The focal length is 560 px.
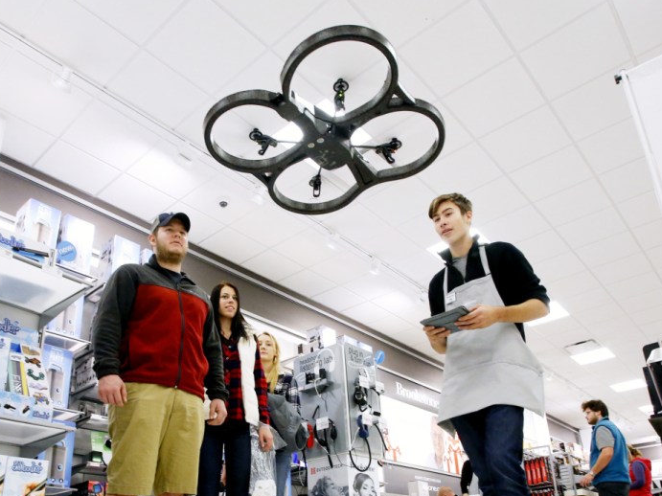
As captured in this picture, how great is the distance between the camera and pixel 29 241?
123 inches

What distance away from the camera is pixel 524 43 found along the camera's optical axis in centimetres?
411

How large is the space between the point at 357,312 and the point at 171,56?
4.78 metres

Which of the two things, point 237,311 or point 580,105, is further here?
point 580,105

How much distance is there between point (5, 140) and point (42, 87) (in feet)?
2.52

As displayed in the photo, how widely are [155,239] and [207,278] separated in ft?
12.1

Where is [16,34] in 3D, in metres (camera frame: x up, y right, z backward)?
(1.45, -2.14, -3.81)

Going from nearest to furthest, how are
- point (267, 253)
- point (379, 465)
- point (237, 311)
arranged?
point (237, 311), point (379, 465), point (267, 253)

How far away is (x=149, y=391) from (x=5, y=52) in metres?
3.18

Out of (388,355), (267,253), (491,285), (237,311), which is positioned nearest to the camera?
(491,285)

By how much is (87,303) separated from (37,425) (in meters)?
2.01

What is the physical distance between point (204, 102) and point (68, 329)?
1984 millimetres

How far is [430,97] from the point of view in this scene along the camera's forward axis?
178 inches

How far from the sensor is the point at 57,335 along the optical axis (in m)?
3.72

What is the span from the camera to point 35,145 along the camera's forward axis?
4735 millimetres

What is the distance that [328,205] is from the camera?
134 inches

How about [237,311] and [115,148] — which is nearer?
[237,311]

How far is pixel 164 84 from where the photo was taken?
4.25 m

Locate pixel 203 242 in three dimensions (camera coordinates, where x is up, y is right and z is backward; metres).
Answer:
(0.06, -1.39, -6.13)

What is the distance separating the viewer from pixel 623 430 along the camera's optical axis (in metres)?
15.3

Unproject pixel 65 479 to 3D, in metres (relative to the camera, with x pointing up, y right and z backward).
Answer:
(-1.43, -1.64, -3.45)

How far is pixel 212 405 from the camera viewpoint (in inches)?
93.5

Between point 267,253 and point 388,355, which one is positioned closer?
point 267,253
